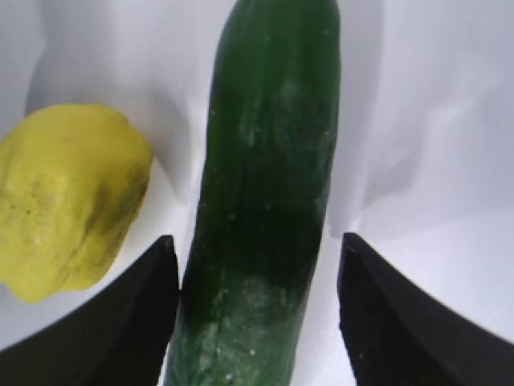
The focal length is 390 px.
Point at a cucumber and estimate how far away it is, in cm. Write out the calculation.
Location: (269, 202)
Endpoints: (201, 185), (326, 205)
Size in pixels = √((326 - 201)² + (205 - 185)²) = 127 px
Actual size ≈ 3.4 cm
Depth = focal length × actual size / size in pixels = 390 × 3.4 / 127 = 10.4 cm
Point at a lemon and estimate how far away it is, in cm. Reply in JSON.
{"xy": [68, 197], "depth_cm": 10.5}
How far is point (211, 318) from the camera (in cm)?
10.6
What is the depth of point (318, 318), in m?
0.150
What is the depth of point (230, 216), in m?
0.101
